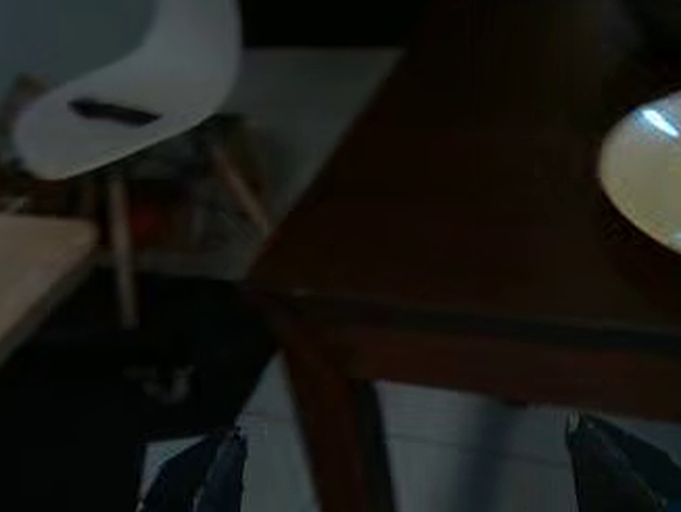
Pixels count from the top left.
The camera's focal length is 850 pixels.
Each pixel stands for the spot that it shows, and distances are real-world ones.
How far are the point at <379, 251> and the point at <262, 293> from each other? roughly 63mm
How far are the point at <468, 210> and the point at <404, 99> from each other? roughly 154mm
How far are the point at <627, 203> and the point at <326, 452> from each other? roughly 224mm
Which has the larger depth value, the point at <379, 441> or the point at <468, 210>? The farther one is the point at <379, 441>.
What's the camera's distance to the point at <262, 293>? The point at <262, 293> sits about 434mm away.
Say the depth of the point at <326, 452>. Estimated at 506mm.
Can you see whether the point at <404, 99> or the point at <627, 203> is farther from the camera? That's the point at <404, 99>.
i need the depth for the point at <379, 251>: Its depth is about 438mm.
